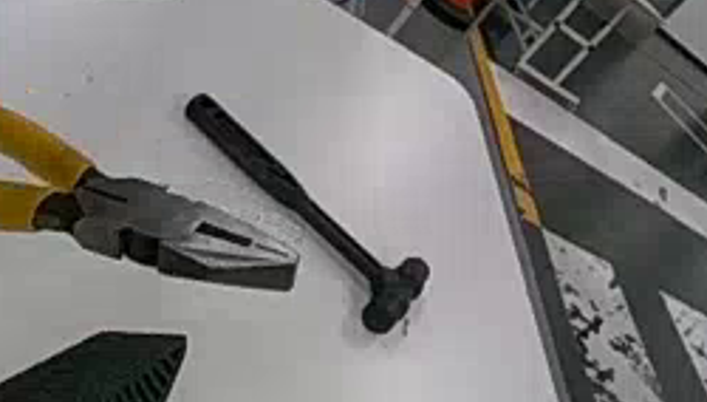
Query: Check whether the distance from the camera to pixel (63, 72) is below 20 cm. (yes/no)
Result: no
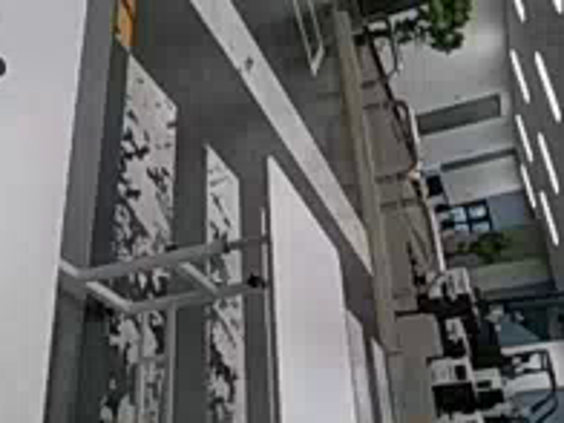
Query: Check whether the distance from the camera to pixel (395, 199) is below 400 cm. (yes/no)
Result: no
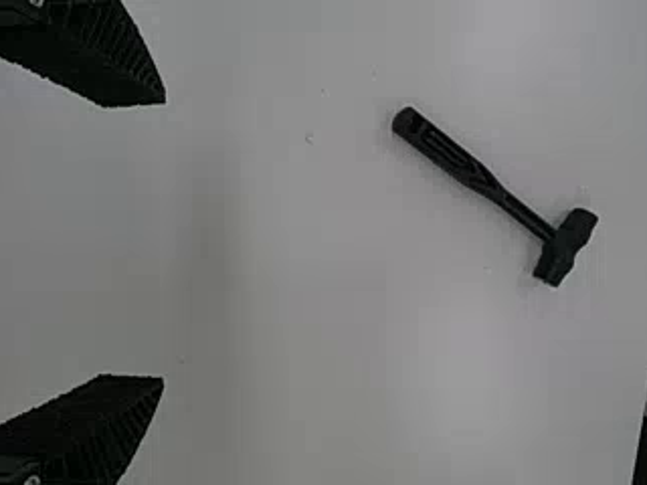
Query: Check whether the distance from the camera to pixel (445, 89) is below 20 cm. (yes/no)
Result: no
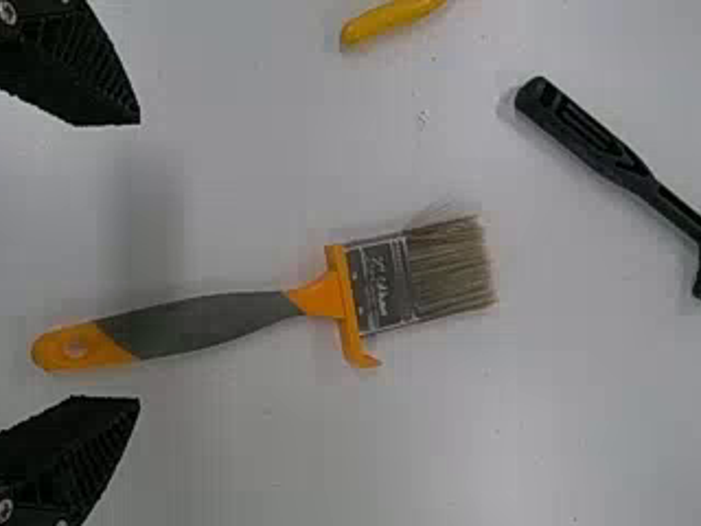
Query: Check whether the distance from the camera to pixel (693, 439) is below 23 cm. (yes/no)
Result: no
